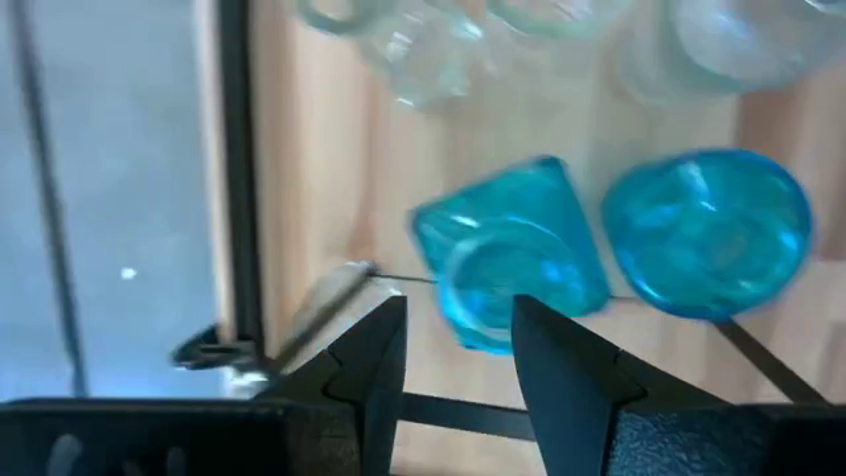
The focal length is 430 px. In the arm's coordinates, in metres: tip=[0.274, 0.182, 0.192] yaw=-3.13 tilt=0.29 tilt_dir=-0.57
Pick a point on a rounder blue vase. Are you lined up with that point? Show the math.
Rounder blue vase: pixel (706, 232)
Where the gripper would land: (487, 268)
Error right in the picture: about 0.077 m
Error up in the picture: about 0.013 m
Picture right, in the arm's axes = (cos(yaw), sin(yaw)) = (cos(-3.13), sin(-3.13)) = (-1.000, -0.012)
Picture up, in the arm's axes = (-sin(yaw), cos(yaw)) = (0.012, -1.000)
Move = error right * picture right + error up * picture up = 0.077 * (-1.000, -0.012) + 0.013 * (0.012, -1.000) = (-0.077, -0.014) m
Target = tip + move = (0.274, 0.182) + (-0.077, -0.014) = (0.197, 0.168) m
Length of the move = sqrt((-0.077)^2 + (-0.014)^2) = 0.078 m
Lined up (within 0.02 m)? 0.078 >= 0.02, so no
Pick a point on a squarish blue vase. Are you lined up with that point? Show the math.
Squarish blue vase: pixel (509, 251)
Where the gripper would land: (487, 268)
Error right in the picture: about 0.008 m
Error up in the picture: about 0.006 m
Picture right, in the arm's axes = (cos(yaw), sin(yaw)) = (cos(-3.13), sin(-3.13)) = (-1.000, -0.012)
Picture up, in the arm's axes = (-sin(yaw), cos(yaw)) = (0.012, -1.000)
Move = error right * picture right + error up * picture up = 0.008 * (-1.000, -0.012) + 0.006 * (0.012, -1.000) = (-0.008, -0.006) m
Target = tip + move = (0.274, 0.182) + (-0.008, -0.006) = (0.266, 0.176) m
Length of the move = sqrt((-0.008)^2 + (-0.006)^2) = 0.010 m
Lined up (within 0.02 m)? 0.010 < 0.02, so yes
